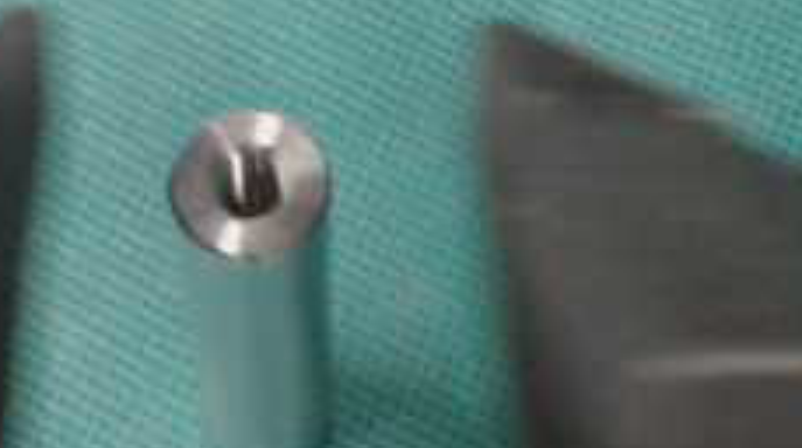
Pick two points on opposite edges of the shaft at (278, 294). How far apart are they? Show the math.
True span ≈ 1.0 cm
Endpoints: (190, 294), (327, 294)
Span in the image = 327 − 190 = 137 px
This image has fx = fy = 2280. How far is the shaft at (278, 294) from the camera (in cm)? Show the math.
Distance from the camera = focal length × true span / span in the image = 2280 × 1.0 / 137 = 16.6 cm
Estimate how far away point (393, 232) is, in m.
0.21
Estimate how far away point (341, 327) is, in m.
0.21
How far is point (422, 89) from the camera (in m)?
0.22
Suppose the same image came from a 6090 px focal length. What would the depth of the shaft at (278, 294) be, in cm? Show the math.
Distance from the camera = focal length × true span / span in the image = 6090 × 1.0 / 137 = 44.5 cm
